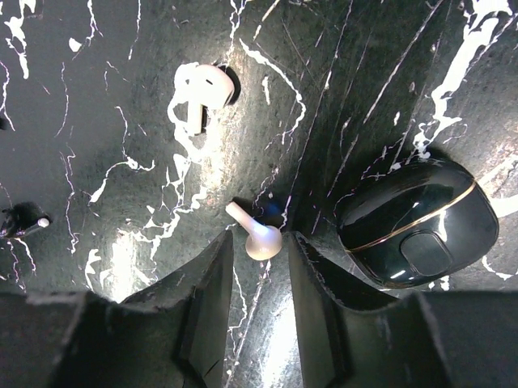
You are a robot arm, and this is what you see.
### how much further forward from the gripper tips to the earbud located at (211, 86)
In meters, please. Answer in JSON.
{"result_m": 0.030}

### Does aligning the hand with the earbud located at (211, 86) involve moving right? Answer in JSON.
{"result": false}

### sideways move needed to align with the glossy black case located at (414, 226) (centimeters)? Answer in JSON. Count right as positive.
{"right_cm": 5.6}

